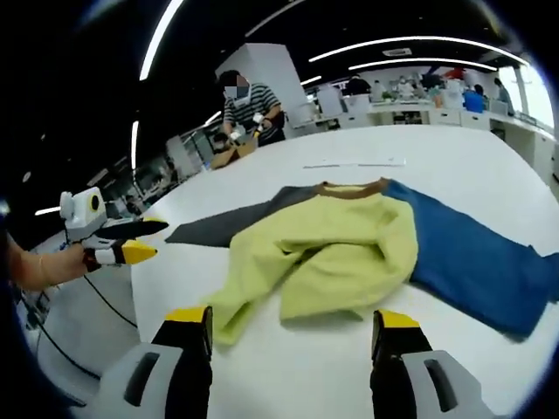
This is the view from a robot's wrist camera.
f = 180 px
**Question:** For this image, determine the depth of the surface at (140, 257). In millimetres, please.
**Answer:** Roughly 176 millimetres

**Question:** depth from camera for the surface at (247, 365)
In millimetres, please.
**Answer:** Roughly 131 millimetres

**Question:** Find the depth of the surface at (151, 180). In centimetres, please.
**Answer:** Roughly 399.4 centimetres

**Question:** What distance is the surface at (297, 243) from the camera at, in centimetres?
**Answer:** Roughly 20.5 centimetres

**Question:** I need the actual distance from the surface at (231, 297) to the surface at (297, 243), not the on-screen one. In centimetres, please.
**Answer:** Roughly 9.2 centimetres

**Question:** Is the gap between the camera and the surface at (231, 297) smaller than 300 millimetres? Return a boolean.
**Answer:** True

